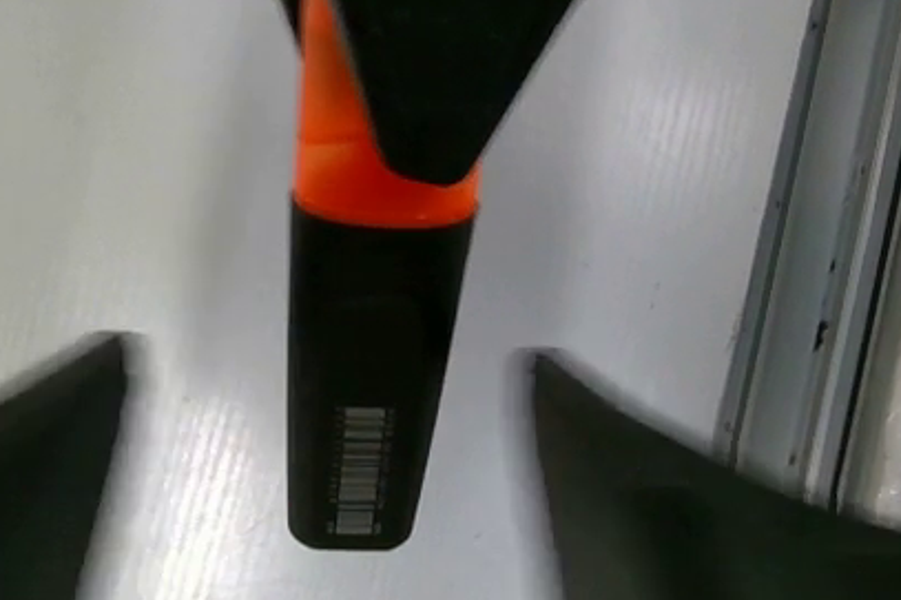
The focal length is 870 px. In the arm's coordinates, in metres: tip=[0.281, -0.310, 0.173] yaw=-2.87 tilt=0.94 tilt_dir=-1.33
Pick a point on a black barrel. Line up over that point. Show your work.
Black barrel: pixel (364, 410)
Going straight down, the gripper lands at: (323, 359)
Offset right in the picture ≈ 0.007 m
Offset up in the picture ≈ -0.008 m
Picture right, in the arm's axes = (cos(yaw), sin(yaw)) = (cos(-2.87), sin(-2.87)) = (-0.963, -0.268)
Picture up, in the arm's axes = (-sin(yaw), cos(yaw)) = (0.268, -0.963)
Move = offset right × picture right + offset up × picture up = 0.007 × (-0.963, -0.268) + (-0.008) × (0.268, -0.963) = (-0.009, 0.006) m
Target = tip + move = (0.281, -0.310) + (-0.009, 0.006) = (0.272, -0.304) m
Length of the move = √((-0.009)² + 0.006²) = 0.011 m
Lined up before the move (within 0.02 m)? 0.011 < 0.02, so yes
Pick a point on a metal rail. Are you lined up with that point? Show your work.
Metal rail: pixel (891, 100)
Going straight down, the gripper lands at: (323, 359)
Offset right in the picture ≈ 0.214 m
Offset up in the picture ≈ 0.090 m
Picture right, in the arm's axes = (cos(yaw), sin(yaw)) = (cos(-2.87), sin(-2.87)) = (-0.963, -0.268)
Picture up, in the arm's axes = (-sin(yaw), cos(yaw)) = (0.268, -0.963)
Move = offset right × picture right + offset up × picture up = 0.214 × (-0.963, -0.268) + 0.090 × (0.268, -0.963) = (-0.182, -0.144) m
Target = tip + move = (0.281, -0.310) + (-0.182, -0.144) = (0.099, -0.454) m
Length of the move = √((-0.182)² + (-0.144)²) = 0.232 m
Lined up (within 0.02 m)? 0.232 ≥ 0.02, so no
